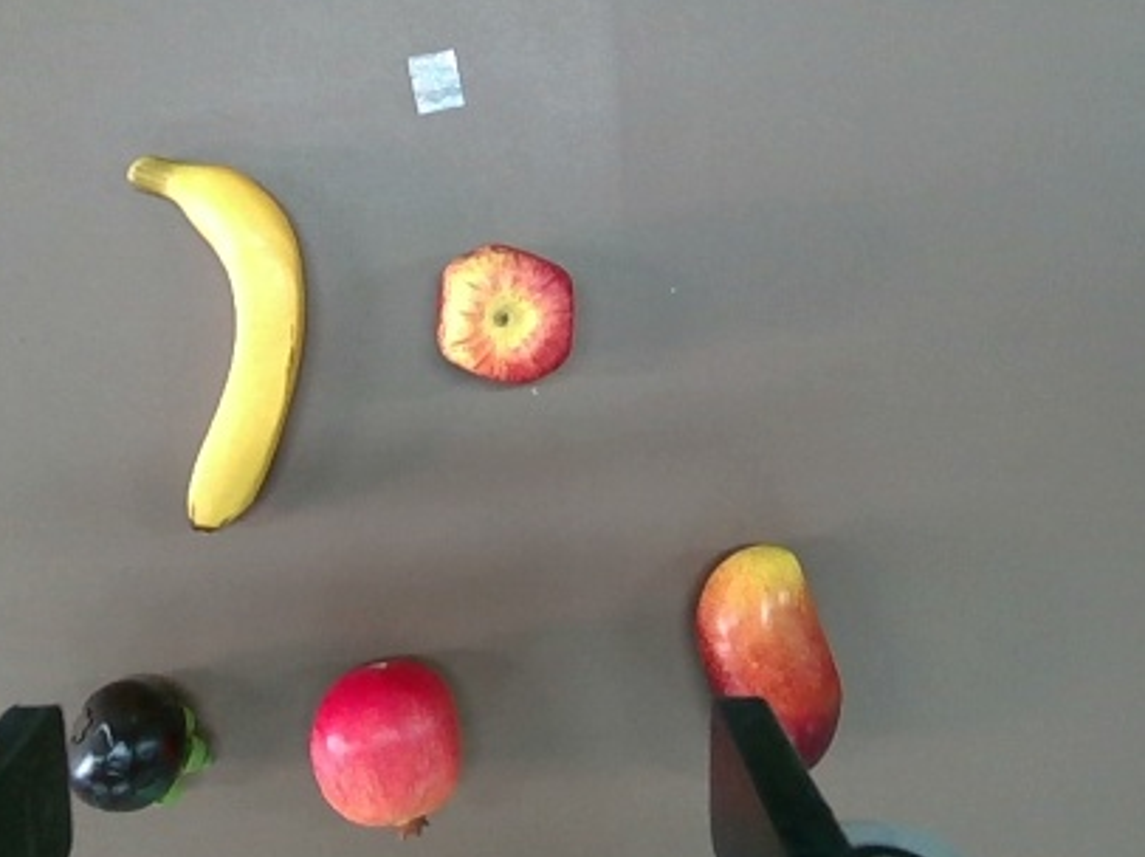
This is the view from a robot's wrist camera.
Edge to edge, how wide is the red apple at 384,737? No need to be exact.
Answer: 73 mm
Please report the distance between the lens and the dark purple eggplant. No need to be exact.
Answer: 537 mm
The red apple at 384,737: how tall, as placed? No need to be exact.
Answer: 70 mm
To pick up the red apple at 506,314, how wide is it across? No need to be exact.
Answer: 63 mm
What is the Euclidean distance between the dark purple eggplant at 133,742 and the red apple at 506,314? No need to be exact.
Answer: 281 mm
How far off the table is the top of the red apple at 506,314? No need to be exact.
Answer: 62 mm
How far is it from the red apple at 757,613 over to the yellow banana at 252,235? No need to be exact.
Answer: 311 mm
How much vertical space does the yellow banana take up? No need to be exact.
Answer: 35 mm
